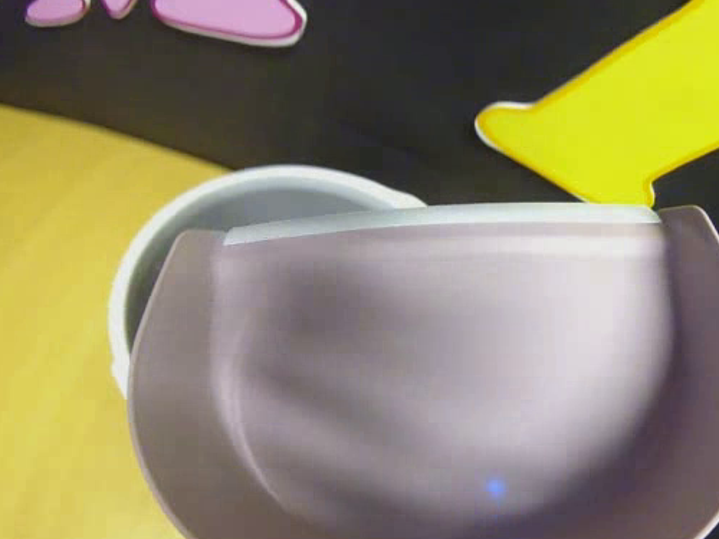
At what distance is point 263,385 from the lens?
0.167 meters

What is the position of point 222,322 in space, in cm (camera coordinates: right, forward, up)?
(-5.6, 18.0, -2.2)

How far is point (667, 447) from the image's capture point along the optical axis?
11.7 centimetres

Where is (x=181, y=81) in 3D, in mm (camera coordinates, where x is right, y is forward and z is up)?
(-182, 398, 221)

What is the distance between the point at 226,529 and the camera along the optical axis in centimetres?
11.4

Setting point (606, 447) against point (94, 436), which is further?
point (94, 436)

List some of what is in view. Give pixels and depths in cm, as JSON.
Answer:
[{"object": "bin", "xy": [222, 209], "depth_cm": 30.8}, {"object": "lilac dustpan", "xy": [453, 393], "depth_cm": 15.3}]

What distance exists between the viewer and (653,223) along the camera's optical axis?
15.6cm

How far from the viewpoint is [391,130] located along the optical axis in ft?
1.198

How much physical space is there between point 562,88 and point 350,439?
25.7 centimetres

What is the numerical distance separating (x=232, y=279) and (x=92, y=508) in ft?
1.173

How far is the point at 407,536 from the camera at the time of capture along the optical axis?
129mm

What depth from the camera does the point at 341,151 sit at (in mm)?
425

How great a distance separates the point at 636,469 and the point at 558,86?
0.821 ft

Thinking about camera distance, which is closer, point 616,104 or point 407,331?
point 407,331

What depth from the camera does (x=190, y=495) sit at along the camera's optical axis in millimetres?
121

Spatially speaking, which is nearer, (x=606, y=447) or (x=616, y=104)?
(x=606, y=447)

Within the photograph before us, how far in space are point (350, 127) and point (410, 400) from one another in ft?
0.990
